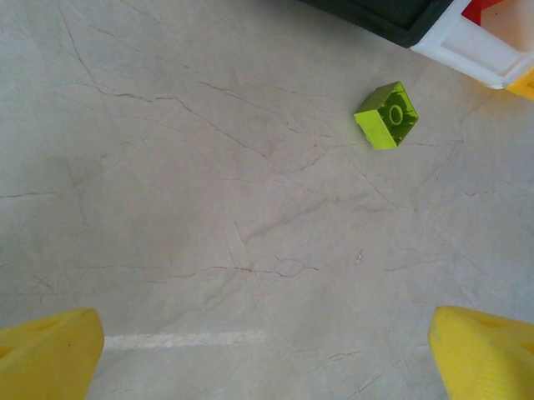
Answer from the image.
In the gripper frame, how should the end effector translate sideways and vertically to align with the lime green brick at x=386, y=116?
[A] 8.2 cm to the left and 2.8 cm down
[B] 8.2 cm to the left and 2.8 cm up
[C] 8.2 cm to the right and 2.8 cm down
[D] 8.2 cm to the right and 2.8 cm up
[D] 8.2 cm to the right and 2.8 cm up
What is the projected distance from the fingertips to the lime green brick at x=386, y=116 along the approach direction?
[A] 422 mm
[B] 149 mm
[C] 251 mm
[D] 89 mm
[B] 149 mm
